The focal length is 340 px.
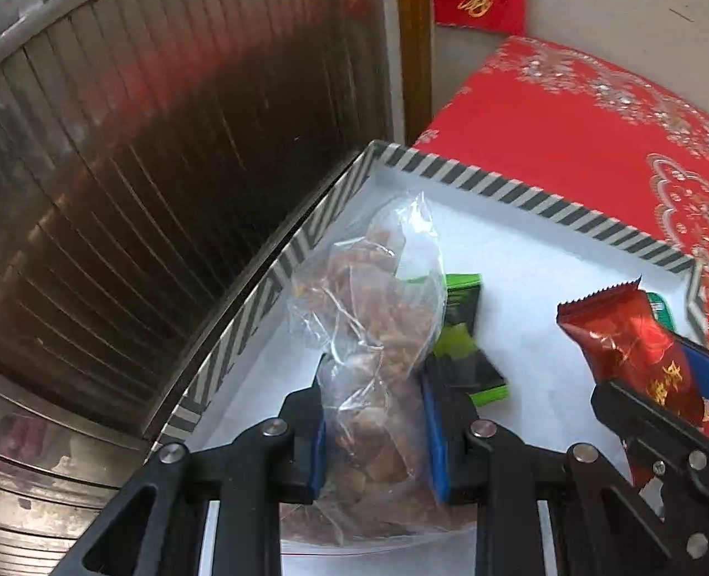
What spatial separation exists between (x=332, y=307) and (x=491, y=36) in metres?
0.64

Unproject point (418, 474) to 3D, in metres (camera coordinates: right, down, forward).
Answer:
(0.017, 0.053, 0.085)

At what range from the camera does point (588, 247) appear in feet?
0.55

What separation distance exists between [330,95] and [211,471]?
522 millimetres

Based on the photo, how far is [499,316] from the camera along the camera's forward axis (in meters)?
0.17

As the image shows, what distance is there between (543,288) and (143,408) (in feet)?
1.50

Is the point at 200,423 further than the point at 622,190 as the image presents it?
No

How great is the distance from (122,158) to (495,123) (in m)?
0.34

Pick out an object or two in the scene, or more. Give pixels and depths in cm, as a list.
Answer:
- green snack packet (463,335): 14.3 cm
- slatted metal door (131,191): 26.6 cm

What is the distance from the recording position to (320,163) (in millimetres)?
523

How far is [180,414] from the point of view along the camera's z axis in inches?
4.97

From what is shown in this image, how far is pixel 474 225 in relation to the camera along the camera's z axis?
198 mm

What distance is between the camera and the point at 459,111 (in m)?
0.28

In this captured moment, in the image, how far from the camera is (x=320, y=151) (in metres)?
0.51

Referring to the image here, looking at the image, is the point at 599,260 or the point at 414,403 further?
the point at 599,260

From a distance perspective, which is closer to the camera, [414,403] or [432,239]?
[414,403]

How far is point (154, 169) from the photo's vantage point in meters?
0.28

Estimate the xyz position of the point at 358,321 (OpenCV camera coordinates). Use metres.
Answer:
(0.001, 0.009, 0.096)
